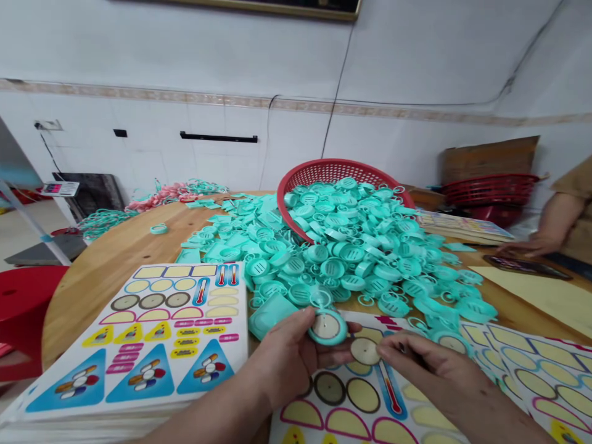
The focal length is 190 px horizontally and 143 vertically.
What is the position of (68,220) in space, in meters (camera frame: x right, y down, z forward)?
(-2.021, -0.019, 1.456)

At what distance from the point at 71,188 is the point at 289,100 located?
1.789 metres

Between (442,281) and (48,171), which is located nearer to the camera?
(442,281)

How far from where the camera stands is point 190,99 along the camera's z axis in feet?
3.914

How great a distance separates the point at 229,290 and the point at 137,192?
5.044 feet

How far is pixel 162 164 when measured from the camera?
4.445ft

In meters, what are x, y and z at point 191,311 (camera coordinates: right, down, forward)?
(-0.161, 0.183, 0.273)

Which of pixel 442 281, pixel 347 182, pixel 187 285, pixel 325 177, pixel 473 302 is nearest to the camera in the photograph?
pixel 187 285

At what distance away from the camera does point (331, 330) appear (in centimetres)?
22.4

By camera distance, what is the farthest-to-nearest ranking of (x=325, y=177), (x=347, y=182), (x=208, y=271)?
(x=325, y=177)
(x=347, y=182)
(x=208, y=271)

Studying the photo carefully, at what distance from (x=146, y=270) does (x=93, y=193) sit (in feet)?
5.795

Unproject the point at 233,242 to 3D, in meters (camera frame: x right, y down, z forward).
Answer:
(-0.169, 0.073, 0.497)

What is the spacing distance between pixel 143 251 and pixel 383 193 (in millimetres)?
689

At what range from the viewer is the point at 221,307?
0.953 ft

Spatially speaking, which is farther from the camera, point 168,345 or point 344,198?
point 344,198

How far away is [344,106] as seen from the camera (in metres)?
1.427

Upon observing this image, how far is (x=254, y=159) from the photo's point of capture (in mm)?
1488

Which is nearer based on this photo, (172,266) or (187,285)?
(187,285)

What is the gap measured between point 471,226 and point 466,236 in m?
0.096

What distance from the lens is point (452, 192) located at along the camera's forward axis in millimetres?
1683

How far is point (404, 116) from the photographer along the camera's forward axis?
1.545 m

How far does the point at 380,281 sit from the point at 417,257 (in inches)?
5.01

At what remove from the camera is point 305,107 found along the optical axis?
136.6 centimetres
